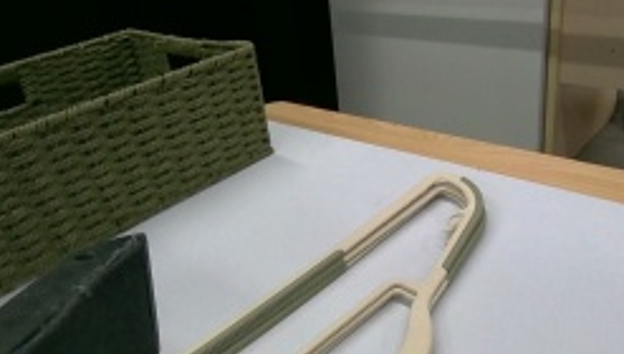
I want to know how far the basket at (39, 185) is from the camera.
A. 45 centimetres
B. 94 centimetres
A
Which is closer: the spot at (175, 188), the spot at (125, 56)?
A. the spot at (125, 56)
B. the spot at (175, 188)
B
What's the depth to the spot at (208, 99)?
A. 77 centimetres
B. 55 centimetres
B
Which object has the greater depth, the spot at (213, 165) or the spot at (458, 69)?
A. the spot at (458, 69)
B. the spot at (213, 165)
A
